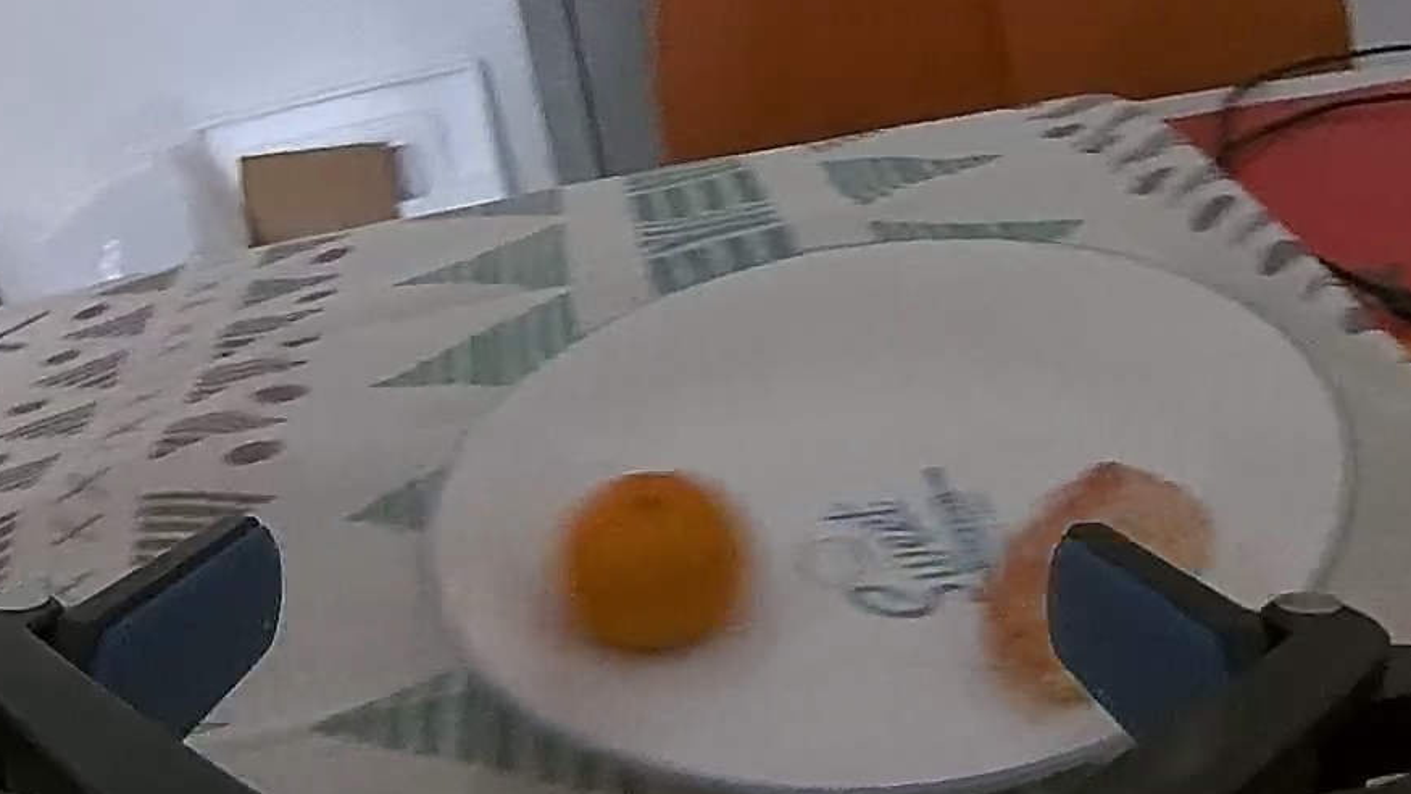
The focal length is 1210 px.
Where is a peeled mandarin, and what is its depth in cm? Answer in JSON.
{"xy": [1163, 509], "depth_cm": 24.6}
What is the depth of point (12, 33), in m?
1.715
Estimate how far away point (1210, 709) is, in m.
0.071
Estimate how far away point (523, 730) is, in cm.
24.9
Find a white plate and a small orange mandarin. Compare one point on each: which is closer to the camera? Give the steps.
White plate: at (947, 354), depth ≈ 32.9 cm
Small orange mandarin: at (652, 564), depth ≈ 25.1 cm
Depths: 25.1 < 32.9
Answer: small orange mandarin
